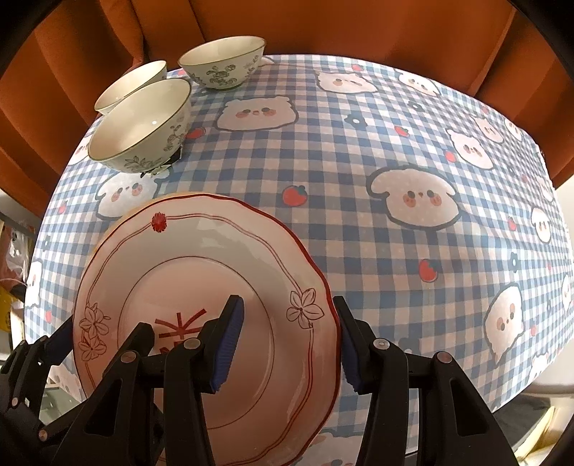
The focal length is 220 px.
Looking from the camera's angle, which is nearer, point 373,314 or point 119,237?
point 119,237

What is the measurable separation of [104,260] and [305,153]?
207mm

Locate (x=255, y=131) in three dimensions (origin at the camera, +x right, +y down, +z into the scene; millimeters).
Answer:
(-34, -131, 229)

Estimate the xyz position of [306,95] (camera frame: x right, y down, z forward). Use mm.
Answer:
(29, -209, 256)

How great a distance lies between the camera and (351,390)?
14.2 cm

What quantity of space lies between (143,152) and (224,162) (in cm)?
8.7

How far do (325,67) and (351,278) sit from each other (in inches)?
14.23

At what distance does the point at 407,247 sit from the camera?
180 mm

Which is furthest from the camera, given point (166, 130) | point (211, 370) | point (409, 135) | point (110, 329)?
point (409, 135)

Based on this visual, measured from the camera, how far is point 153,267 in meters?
0.13

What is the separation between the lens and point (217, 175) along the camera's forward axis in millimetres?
207

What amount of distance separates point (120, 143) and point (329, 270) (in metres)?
0.27

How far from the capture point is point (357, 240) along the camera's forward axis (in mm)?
183

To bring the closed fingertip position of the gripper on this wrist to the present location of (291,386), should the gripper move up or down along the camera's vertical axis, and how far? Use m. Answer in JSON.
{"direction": "down", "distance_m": 0.033}

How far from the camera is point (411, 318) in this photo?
0.16 meters

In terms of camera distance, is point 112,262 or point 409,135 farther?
point 409,135

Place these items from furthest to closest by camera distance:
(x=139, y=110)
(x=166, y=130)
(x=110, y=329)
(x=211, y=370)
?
(x=139, y=110) → (x=166, y=130) → (x=110, y=329) → (x=211, y=370)

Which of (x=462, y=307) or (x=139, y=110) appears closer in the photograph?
(x=462, y=307)

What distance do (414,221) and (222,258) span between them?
0.18m

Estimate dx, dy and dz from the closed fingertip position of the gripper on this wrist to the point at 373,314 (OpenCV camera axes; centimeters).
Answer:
(7.0, 1.9, 3.2)

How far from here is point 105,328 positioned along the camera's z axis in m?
0.11

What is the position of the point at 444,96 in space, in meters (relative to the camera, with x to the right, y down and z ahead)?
(0.331, -0.310, 0.288)

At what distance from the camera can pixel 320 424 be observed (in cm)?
7.1

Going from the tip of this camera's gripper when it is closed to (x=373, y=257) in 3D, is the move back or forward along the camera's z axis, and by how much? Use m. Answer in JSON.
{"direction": "forward", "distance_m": 0.048}

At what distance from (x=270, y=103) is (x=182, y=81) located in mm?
122

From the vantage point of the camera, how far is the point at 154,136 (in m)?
0.14

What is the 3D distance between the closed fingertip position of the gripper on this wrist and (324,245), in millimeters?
71
